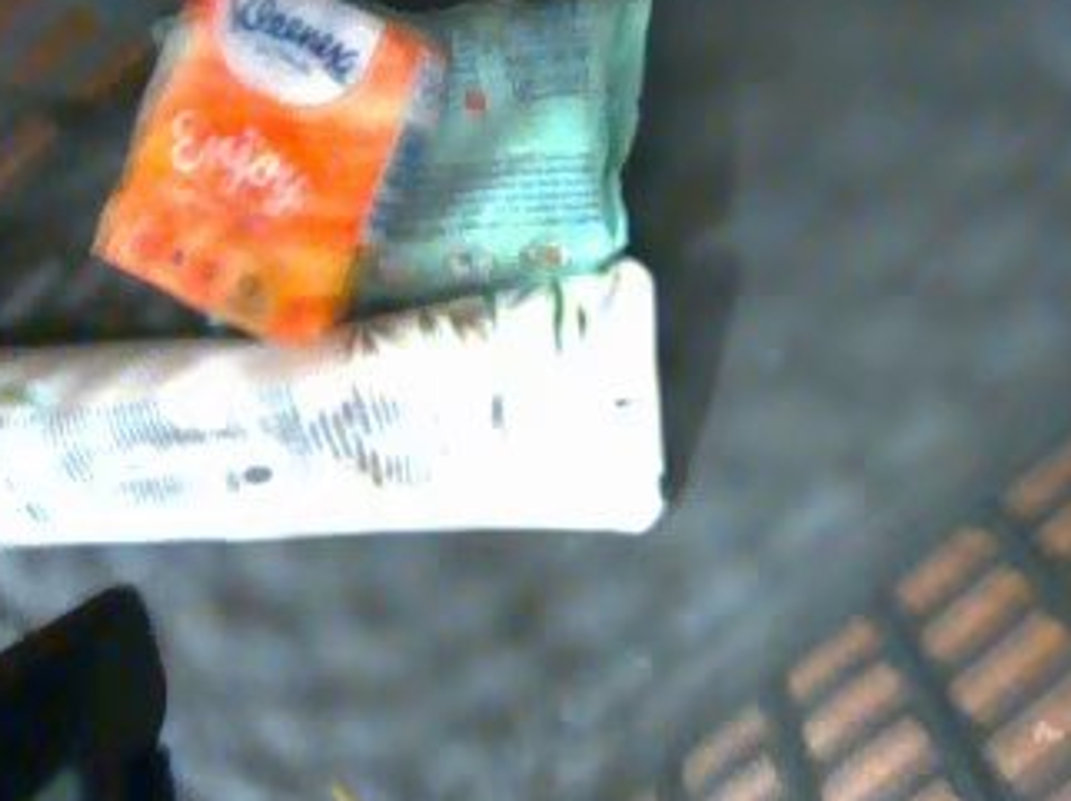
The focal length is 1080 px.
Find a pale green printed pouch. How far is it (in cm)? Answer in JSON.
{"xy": [507, 217], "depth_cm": 26.3}
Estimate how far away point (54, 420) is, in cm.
25.7
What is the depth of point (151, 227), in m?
0.240
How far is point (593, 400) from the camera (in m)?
0.273
